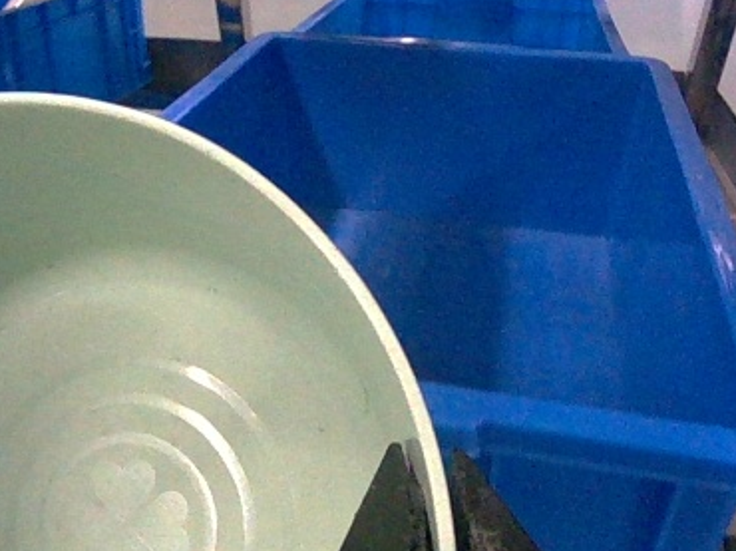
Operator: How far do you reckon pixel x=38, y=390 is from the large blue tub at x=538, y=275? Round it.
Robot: Roughly 61 cm.
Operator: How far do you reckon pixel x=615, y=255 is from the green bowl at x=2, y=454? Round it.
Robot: Roughly 63 cm.
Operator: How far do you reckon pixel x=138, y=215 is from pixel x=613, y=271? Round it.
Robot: Roughly 63 cm.
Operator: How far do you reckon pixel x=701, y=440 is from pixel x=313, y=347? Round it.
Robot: Roughly 21 cm.
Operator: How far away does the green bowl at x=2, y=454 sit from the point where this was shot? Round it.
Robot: Roughly 13 cm.
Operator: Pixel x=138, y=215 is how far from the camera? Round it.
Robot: Roughly 11 cm.
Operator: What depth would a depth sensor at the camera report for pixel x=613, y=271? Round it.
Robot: Roughly 70 cm.
